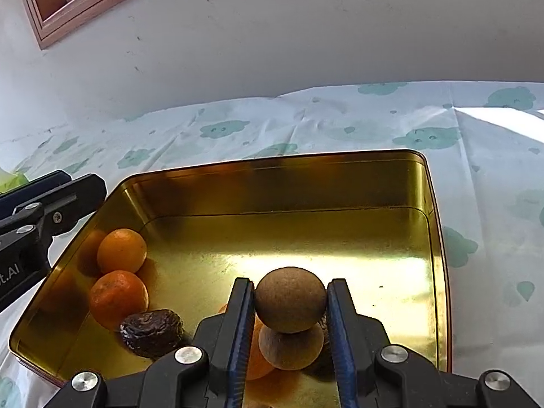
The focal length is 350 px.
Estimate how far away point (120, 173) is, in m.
0.403
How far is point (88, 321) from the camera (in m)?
0.216
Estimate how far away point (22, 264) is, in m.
0.086
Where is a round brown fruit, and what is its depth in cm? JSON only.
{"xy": [289, 294], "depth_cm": 11.1}
